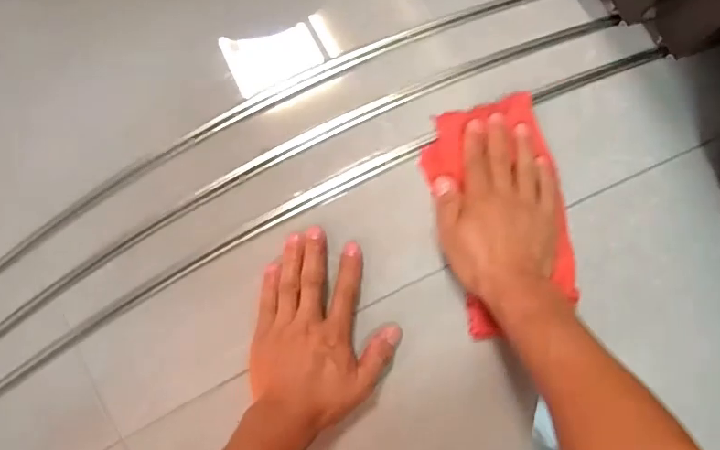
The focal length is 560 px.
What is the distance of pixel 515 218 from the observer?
485 millimetres

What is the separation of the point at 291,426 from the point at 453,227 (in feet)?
0.724

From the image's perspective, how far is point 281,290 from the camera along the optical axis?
500 millimetres

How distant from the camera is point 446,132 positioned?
1.735 ft

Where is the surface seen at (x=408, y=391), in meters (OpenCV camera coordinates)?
(0.044, 0.152, 0.497)

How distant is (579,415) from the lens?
33.0cm

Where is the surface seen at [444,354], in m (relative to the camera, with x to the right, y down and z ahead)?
(0.078, 0.118, 0.504)

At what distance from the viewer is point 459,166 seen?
51.8 cm

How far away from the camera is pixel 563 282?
1.626ft

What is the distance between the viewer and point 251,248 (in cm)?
52.1

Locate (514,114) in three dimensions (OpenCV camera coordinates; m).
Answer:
(0.147, -0.112, 0.531)

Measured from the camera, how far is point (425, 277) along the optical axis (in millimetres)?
517

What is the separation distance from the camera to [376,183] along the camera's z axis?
528 mm
